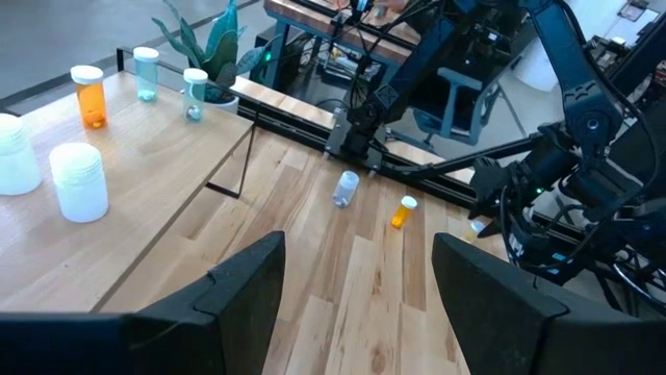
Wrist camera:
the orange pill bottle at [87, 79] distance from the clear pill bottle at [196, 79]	10.7cm
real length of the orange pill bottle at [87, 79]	6.6cm
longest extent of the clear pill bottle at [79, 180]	6.7cm
